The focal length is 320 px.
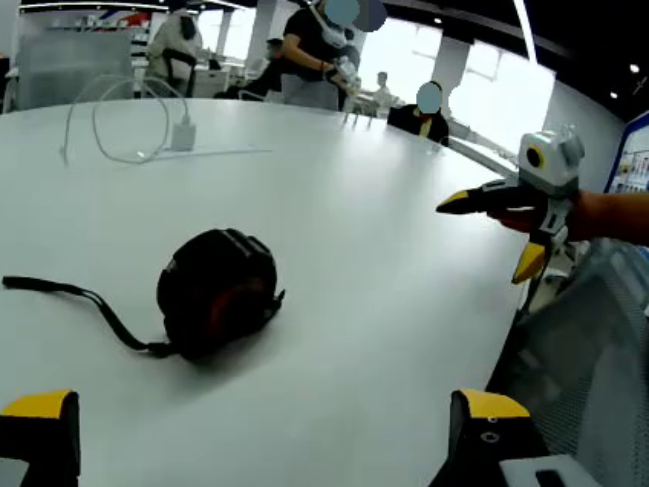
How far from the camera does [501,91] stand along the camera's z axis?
4.51 m

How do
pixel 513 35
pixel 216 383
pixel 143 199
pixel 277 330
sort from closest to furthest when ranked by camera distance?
pixel 216 383
pixel 277 330
pixel 143 199
pixel 513 35

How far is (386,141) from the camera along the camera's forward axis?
4.342 feet

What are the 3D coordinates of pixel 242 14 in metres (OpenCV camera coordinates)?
(-1.545, -4.899, 5.488)

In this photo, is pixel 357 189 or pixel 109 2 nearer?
pixel 357 189

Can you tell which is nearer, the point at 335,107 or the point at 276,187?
the point at 276,187

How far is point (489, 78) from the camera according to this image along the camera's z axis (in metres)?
4.57

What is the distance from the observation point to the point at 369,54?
5.58 m

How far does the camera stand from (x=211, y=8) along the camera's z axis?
538.2cm

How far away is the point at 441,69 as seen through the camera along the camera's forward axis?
16.247 feet

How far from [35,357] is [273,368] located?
0.617ft

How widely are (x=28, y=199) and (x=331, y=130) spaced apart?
1016 millimetres

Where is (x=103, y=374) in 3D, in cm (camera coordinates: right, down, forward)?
(-15.1, 9.3, 17.4)

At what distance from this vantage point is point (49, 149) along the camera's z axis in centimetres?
43.7

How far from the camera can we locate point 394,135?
1605 mm

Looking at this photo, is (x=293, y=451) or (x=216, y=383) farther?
(x=216, y=383)

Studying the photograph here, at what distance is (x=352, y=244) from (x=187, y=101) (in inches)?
37.18

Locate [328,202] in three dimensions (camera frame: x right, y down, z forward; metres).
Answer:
(0.007, -0.068, 0.546)

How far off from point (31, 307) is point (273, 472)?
0.776 ft

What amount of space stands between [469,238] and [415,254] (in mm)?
224

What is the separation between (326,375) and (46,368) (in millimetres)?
219

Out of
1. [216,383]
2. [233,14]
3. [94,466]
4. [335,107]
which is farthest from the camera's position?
[233,14]

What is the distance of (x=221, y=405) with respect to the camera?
0.20 m
